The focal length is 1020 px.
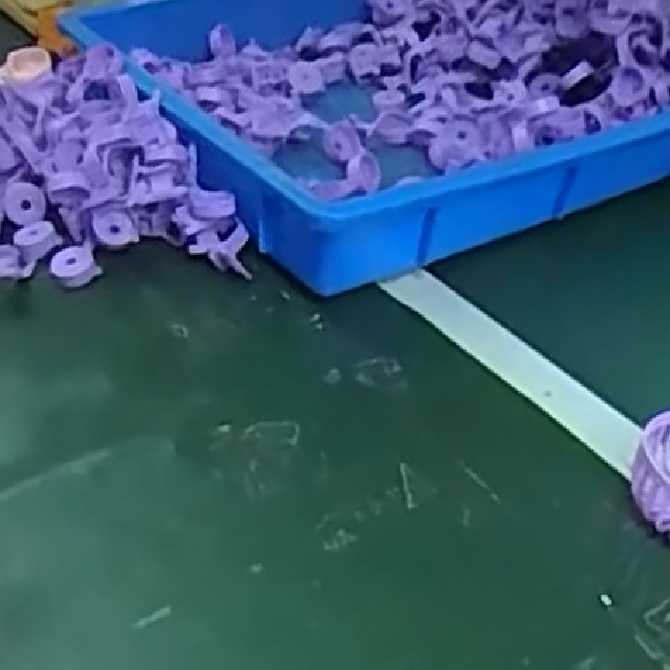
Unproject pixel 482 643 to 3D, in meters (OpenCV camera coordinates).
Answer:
(0.066, 0.140, 0.459)

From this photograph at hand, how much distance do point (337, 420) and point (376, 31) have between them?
472 millimetres

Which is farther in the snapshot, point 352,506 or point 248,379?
point 248,379

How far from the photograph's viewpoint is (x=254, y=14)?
91.5cm

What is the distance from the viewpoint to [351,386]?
0.584 meters

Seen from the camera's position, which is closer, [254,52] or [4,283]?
[4,283]

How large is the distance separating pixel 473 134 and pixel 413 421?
1.058ft

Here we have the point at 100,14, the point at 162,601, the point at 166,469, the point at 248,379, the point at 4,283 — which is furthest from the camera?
the point at 100,14

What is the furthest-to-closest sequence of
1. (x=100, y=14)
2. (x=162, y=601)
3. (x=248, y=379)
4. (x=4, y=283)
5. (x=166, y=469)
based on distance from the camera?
1. (x=100, y=14)
2. (x=4, y=283)
3. (x=248, y=379)
4. (x=166, y=469)
5. (x=162, y=601)

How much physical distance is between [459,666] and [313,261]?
26.8cm

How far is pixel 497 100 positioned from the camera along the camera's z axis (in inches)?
33.63

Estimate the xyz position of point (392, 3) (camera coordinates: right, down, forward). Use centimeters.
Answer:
(4.9, -29.2, 92.9)

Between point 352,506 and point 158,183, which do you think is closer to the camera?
point 352,506

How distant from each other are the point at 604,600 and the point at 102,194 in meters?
0.395

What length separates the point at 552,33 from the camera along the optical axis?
852mm

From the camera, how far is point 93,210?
66.1cm

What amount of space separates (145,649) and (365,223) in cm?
28.7

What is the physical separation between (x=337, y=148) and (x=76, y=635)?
1.435 ft

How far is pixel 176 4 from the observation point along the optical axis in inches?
34.57

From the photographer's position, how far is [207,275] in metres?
0.666

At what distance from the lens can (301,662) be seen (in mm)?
448

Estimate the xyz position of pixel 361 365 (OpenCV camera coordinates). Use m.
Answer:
(0.015, 0.018, 0.603)

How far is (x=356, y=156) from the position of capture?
2.418ft
